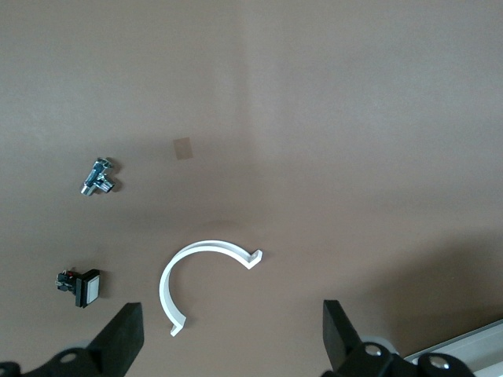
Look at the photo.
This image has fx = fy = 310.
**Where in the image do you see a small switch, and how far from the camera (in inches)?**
(x=79, y=287), 17.9 inches

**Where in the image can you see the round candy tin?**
I can't see the round candy tin here.

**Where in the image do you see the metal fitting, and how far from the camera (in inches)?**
(x=98, y=177), 16.9 inches

